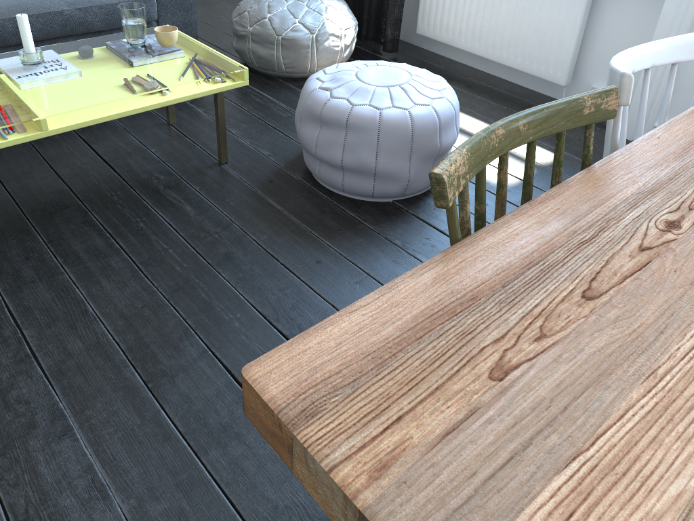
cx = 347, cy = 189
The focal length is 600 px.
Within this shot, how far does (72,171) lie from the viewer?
223 centimetres

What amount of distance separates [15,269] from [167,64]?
32.7ft

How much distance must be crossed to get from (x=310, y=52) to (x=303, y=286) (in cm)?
157

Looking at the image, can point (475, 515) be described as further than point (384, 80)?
No

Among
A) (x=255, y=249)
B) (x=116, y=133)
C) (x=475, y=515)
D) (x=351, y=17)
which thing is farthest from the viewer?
(x=351, y=17)

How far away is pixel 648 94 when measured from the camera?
2.57 m

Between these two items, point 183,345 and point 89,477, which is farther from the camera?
point 183,345

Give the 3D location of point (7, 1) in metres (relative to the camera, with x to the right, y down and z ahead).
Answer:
(-1.53, -0.85, 2.69)

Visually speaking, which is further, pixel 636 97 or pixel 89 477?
pixel 636 97

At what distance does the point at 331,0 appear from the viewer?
316cm

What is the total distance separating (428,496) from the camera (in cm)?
49

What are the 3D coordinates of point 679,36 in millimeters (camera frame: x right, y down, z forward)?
(695, -320, 1248)

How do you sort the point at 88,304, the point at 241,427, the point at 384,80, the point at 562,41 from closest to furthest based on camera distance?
the point at 241,427, the point at 88,304, the point at 384,80, the point at 562,41

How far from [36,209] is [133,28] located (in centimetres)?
73

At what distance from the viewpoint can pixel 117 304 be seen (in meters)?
1.66

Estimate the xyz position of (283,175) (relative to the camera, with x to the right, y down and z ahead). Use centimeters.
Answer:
(-24, -5, 229)

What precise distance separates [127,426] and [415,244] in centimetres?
101

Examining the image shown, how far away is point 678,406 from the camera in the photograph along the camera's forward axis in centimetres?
58

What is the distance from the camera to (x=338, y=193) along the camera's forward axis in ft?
7.21

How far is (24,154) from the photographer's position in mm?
2316

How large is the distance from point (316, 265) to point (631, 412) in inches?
52.1

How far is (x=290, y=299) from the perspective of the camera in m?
1.71

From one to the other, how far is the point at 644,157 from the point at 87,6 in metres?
2.62
